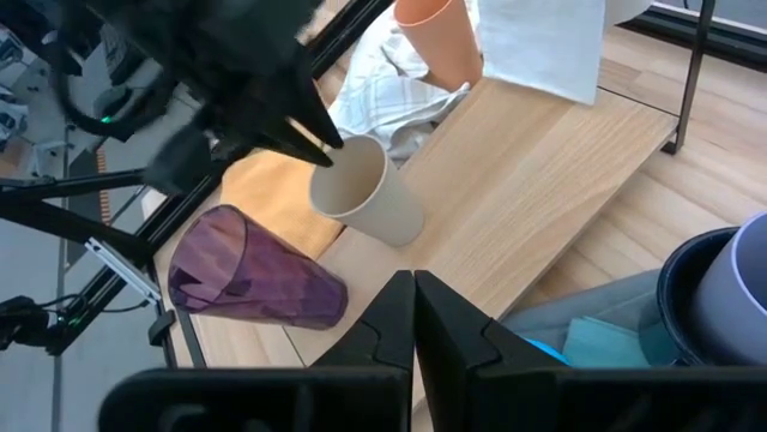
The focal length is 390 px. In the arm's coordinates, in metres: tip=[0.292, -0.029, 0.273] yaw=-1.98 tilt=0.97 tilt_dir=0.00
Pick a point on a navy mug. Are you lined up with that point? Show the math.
Navy mug: pixel (693, 315)
Spot straight below the gripper: (557, 377)
Offset right in the image ≈ 0.089 m
Offset up in the image ≈ 0.026 m
Image right, in the arm's axes = (cos(yaw), sin(yaw)) = (cos(-1.98), sin(-1.98)) = (-0.398, -0.917)
Image up, in the arm's axes = (-sin(yaw), cos(yaw)) = (0.917, -0.398)
Move = offset right × image right + offset up × image up = 0.089 × (-0.398, -0.917) + 0.026 × (0.917, -0.398) = (-0.012, -0.092) m
New position = tip + move = (0.292, -0.029) + (-0.012, -0.092) = (0.280, -0.121) m
Distance to move = √((-0.012)² + (-0.092)²) = 0.093 m
Lined up (within 0.02 m)? 0.093 ≥ 0.02, so no
